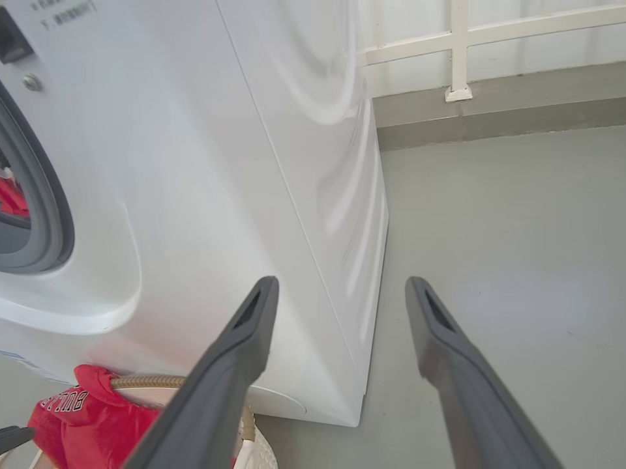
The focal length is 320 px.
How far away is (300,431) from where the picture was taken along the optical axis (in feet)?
1.378

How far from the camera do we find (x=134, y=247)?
223 millimetres

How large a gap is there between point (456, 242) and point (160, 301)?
1.682ft

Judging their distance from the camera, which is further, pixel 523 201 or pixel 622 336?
pixel 523 201

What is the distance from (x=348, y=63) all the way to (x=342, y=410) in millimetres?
407

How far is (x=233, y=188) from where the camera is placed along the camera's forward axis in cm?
16.5

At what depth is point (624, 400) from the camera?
0.328m

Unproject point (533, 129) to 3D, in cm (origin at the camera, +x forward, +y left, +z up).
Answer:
(77.3, -56.9, 26.9)

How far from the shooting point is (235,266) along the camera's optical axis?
20.6 centimetres

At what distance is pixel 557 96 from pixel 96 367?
1.102 m

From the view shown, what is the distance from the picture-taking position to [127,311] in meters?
0.297

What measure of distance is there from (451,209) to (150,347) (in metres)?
0.586

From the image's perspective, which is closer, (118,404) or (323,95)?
(323,95)

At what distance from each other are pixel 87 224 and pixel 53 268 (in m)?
0.111

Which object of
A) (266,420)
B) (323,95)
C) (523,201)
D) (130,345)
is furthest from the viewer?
(523,201)

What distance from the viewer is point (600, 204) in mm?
546

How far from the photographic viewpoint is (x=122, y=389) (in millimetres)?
399

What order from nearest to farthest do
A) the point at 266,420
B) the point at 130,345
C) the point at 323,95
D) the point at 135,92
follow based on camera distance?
the point at 135,92 → the point at 323,95 → the point at 130,345 → the point at 266,420

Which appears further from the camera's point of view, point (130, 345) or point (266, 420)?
point (266, 420)

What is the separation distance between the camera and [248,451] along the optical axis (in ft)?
0.937

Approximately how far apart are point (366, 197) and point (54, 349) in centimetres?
47.1

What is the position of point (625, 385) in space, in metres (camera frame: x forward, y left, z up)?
(0.338, -0.371, -0.180)

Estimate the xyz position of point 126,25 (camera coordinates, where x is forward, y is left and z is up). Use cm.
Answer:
(12.0, 6.9, 7.8)
